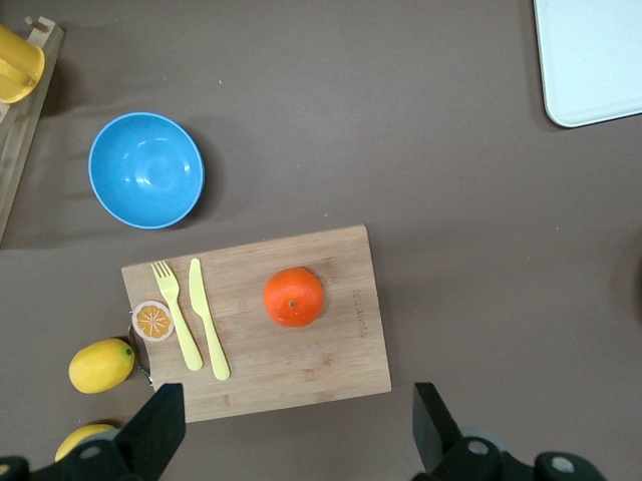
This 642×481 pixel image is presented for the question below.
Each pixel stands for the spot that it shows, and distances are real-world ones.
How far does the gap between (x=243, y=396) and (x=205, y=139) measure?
1.175ft

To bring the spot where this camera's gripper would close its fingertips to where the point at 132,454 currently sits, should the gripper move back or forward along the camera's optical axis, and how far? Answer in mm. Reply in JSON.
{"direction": "back", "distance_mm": 51}

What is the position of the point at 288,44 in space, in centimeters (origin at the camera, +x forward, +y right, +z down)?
(48.2, -4.5, -25.0)

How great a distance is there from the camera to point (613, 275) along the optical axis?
527 millimetres

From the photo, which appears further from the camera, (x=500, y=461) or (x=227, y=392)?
(x=227, y=392)

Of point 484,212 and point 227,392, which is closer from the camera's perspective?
point 484,212

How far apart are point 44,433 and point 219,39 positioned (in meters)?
0.62

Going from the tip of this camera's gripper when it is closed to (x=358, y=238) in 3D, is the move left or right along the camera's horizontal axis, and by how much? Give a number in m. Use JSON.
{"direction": "right", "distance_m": 0.056}

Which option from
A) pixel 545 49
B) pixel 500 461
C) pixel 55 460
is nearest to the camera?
pixel 500 461

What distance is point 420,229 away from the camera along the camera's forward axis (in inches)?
20.45

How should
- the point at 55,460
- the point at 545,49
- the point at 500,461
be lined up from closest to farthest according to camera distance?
the point at 500,461
the point at 545,49
the point at 55,460

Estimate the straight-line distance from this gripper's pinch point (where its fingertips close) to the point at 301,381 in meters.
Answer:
0.41

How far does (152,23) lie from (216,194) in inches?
8.82

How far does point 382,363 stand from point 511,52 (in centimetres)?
43.7

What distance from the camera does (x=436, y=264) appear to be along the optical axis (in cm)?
52.7

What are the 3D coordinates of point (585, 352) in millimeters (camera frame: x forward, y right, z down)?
(546, 370, 153)

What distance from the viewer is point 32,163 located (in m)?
0.51

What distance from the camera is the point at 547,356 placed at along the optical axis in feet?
1.80

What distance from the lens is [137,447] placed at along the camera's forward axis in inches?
4.52

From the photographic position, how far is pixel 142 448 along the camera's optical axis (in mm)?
117

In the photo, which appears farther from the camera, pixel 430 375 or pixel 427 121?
pixel 430 375

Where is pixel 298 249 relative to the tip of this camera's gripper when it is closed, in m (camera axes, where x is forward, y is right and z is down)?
(0.350, -0.024, -0.057)

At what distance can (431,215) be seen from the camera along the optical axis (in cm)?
51.6

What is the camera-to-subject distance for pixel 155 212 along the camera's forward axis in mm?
495

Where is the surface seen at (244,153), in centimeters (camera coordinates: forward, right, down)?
(50.5, -10.4, -11.8)

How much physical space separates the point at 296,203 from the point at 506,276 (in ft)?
0.99

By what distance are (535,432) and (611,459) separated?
123mm
